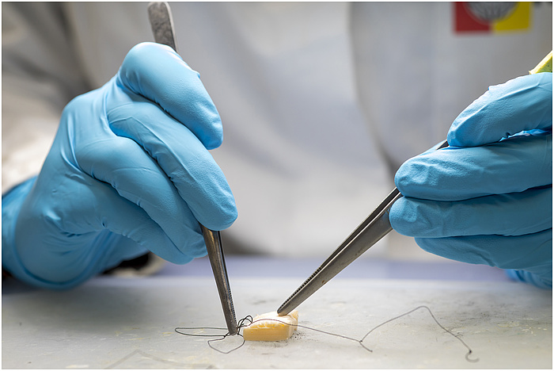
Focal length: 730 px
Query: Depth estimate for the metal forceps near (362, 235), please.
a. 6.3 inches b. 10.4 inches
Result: b
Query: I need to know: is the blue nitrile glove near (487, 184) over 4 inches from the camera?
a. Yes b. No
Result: a
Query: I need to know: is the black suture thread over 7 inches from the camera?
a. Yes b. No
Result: a
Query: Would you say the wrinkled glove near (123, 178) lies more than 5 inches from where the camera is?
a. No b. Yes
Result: b
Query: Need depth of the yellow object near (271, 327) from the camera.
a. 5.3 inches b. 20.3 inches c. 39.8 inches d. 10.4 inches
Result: d
